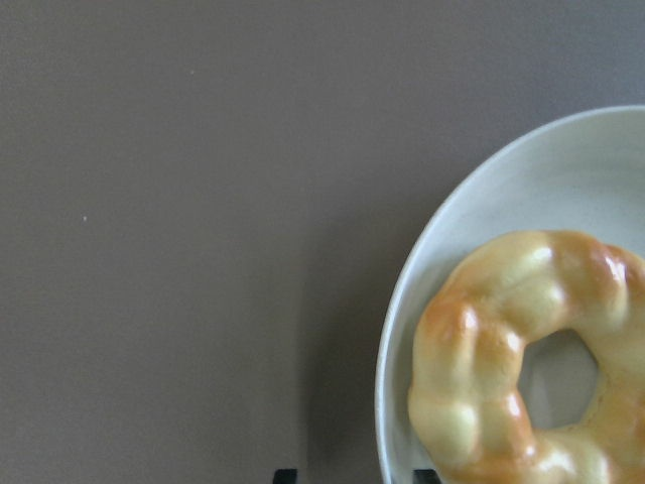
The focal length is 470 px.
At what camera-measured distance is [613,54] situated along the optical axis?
0.636ft

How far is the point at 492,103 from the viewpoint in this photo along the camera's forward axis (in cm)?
18.6

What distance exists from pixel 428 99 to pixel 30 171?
14.7 centimetres

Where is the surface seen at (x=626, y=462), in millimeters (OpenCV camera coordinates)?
(100, 72, 153)

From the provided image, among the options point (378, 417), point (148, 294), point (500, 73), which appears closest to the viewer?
point (378, 417)

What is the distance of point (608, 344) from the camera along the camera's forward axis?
0.161m

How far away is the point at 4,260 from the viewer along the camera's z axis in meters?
0.159

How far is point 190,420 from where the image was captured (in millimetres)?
163

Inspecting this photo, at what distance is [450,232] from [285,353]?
0.073 m

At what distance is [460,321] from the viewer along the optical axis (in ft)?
0.491

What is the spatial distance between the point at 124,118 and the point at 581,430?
19.5 centimetres

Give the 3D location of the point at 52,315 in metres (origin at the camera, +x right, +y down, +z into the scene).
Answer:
(-0.092, 0.024, 0.160)

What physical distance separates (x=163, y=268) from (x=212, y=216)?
0.082 feet

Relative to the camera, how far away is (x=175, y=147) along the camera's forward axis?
0.169 meters

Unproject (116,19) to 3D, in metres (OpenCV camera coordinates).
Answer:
(-0.075, -0.082, 0.170)

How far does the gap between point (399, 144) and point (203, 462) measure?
0.135m

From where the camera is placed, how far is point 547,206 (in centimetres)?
17.9

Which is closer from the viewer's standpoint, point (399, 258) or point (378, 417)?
point (378, 417)

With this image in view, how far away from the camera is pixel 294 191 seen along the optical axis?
0.173 m

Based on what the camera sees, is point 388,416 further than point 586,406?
No

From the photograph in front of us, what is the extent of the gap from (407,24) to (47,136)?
140 mm

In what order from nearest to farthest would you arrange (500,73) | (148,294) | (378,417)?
(378,417), (148,294), (500,73)
